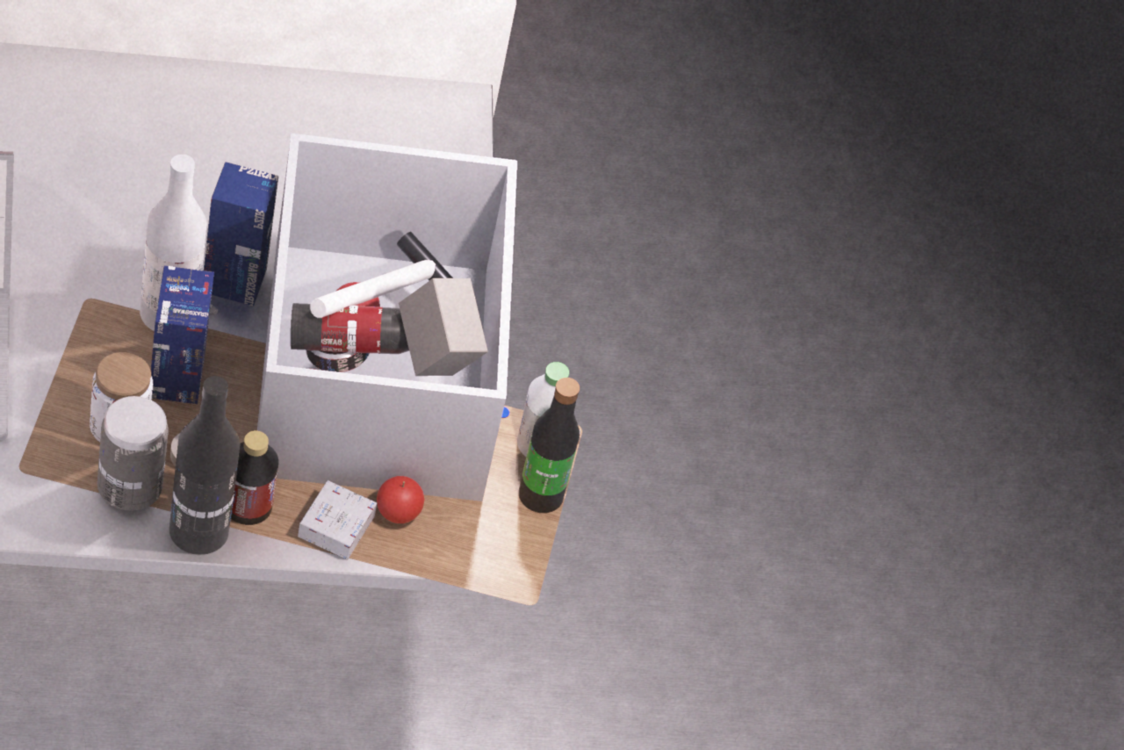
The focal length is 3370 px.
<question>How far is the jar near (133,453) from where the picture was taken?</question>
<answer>419 centimetres</answer>
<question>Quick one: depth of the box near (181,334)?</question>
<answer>429 centimetres</answer>
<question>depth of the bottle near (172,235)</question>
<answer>432 centimetres</answer>
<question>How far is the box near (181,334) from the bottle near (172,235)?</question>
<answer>13 centimetres</answer>
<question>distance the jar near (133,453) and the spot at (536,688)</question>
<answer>107 centimetres</answer>
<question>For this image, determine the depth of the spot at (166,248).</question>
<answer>433 centimetres</answer>
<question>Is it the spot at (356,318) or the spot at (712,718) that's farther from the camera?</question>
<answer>The spot at (712,718)</answer>
